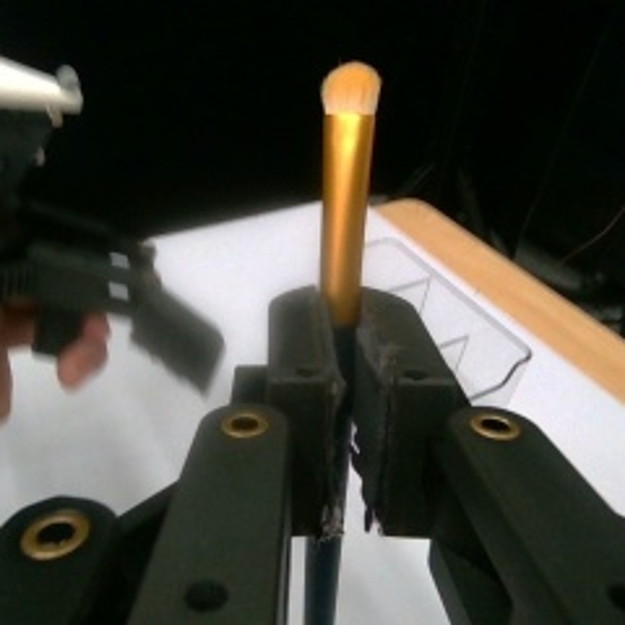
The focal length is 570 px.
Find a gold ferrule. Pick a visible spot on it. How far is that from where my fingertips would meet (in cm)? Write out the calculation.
Where the fingertips would meet: at (325, 345), depth: about 11.2 cm
Gold ferrule: at (347, 126), depth: about 8.1 cm
Forward = object depth - fingertip depth = 8.1 - 11.2 = -3.1 cm
Right of the fingertips: about 0.1 cm
Down from the fingertips: about -3.3 cm
Total distance = sqrt(forward^2 + right^2 + down^2) = sqrt((-3.1)^2 + 0.1^2 + (-3.3)^2) = 4.5 cm
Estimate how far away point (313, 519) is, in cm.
8.2
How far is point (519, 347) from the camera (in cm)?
30.7
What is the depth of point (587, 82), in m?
1.348
